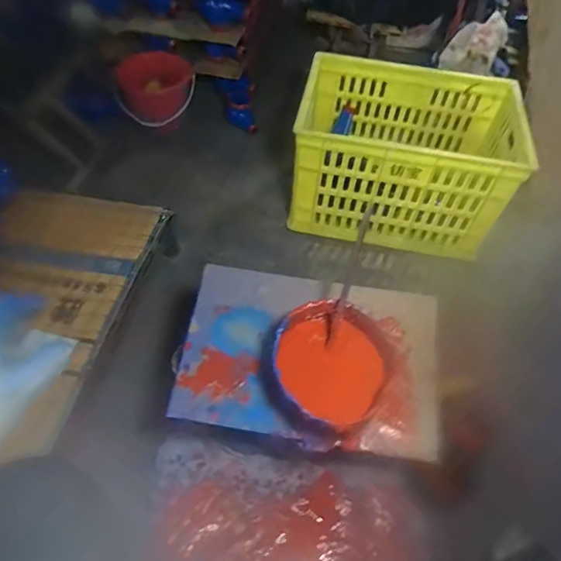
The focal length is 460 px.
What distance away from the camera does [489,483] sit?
839mm

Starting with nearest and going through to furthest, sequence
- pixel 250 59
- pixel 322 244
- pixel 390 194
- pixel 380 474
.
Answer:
pixel 380 474, pixel 390 194, pixel 322 244, pixel 250 59

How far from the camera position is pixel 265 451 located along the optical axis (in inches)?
32.55

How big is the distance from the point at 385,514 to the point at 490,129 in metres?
0.951

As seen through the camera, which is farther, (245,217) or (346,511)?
(245,217)

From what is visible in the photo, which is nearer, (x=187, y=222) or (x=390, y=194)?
(x=390, y=194)

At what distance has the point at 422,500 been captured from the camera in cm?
81.1

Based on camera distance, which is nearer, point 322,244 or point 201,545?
point 201,545

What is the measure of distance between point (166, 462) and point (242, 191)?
2.729 ft

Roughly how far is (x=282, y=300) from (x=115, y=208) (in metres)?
0.529

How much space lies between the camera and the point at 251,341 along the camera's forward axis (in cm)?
69.7

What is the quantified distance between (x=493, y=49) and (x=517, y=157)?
34.7 cm

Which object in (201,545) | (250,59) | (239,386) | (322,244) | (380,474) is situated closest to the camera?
(239,386)

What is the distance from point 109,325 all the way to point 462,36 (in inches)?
42.53

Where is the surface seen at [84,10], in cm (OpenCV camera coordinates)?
(-50.2, -69.0, 116.7)

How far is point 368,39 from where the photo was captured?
144.8cm

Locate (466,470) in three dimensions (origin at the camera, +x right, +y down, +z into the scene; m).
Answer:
(0.352, 0.359, 0.862)

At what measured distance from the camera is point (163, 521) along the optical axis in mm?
752

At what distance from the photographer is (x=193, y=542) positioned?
0.740m

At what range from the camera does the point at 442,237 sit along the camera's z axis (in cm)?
111.5

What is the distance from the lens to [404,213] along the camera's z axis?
1078 mm

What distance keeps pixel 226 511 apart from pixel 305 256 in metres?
0.597

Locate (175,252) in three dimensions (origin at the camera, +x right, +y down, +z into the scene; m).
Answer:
(-0.255, -0.069, 1.109)
